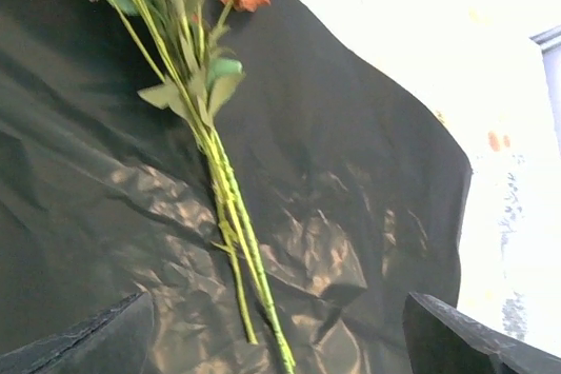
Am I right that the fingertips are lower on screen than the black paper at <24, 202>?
yes
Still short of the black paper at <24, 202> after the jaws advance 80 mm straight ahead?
yes
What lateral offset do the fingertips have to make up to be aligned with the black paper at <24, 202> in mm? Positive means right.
-155
